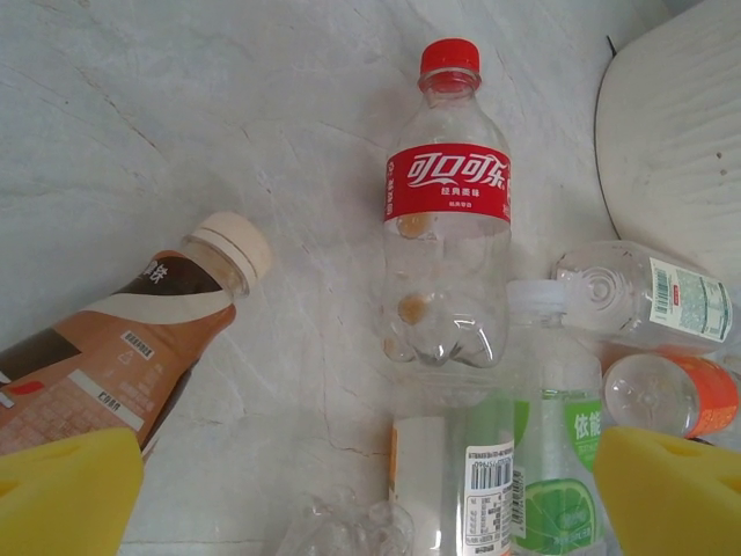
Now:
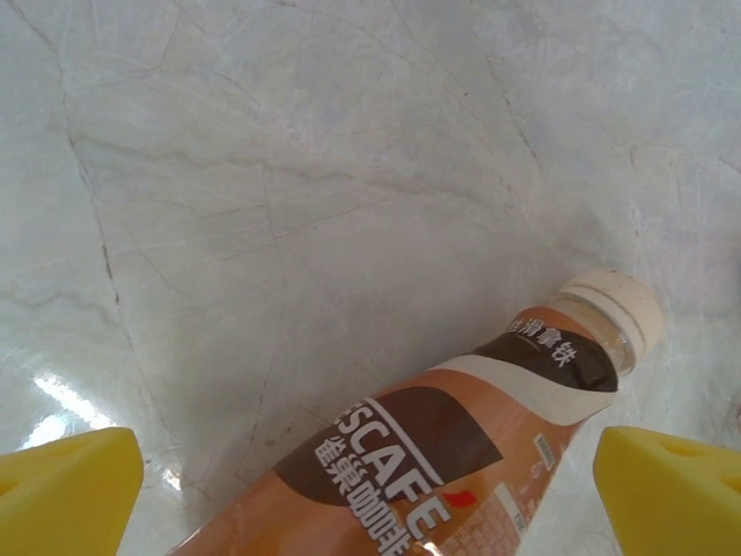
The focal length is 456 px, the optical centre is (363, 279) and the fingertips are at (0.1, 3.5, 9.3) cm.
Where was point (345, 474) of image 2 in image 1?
out of view
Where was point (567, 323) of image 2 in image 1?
[173, 255]
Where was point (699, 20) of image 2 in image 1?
[270, 21]
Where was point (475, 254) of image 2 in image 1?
[120, 236]
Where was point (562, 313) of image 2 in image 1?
[175, 251]
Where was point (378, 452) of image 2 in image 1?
out of view
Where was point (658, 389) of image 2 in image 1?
[327, 308]
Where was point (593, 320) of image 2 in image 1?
[202, 252]
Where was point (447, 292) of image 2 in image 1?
[100, 272]
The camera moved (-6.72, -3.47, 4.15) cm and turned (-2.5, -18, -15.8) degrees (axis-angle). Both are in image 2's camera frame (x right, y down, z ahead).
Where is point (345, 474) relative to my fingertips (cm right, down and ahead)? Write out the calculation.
Same point in image 1: out of view, so can't triangulate
Depth ≈ 10.4 cm
Right of the camera = (x - centre x) * depth / focal length = (345 - 363) * 10.4 / 456 = -0.4 cm
Down from the camera = (y - centre y) * depth / focal length = (474 - 279) * 10.4 / 456 = 4.4 cm
From the fingertips = (right, down, depth) - fingertips = (-0.4, 4.4, 10.4) - (0.1, 3.5, 9.3) = (-0.5, 0.9, 1.1) cm
Between the fingers? maybe
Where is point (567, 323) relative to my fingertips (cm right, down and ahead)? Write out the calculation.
Same point in image 1: (173, 255)
Lens distortion: small
With the camera's turn undone = (173, 255) rotated by (2.5, 18, 15.8) degrees = (339, 209)
Shift in x = 339 - 567 = -228 px
Pixels from centre = 339 - 363 = -24 px
Depth = (focal length * move right - pixels from centre * move ahead) / shift = (456 * (-6.72) - (-24) * 4.15) / (-228) = (-3064.32 - (-99.6)) / (-228) = -2964.72 / (-228) = 13.0 cm
Right of the camera = (x - centre x) * depth / focal length = (567 - 363) * 13.0 / 456 = 5.8 cm
Down from the camera = (y - centre y) * depth / focal length = (323 - 279) * 13.0 / 456 = 1.3 cm
From the fingertips = (right, down, depth) - fingertips = (5.8, 1.3, 13.0) - (0.1, 3.5, 9.3) = (5.7, -2.2, 3.7) cm
Between the fingers? no
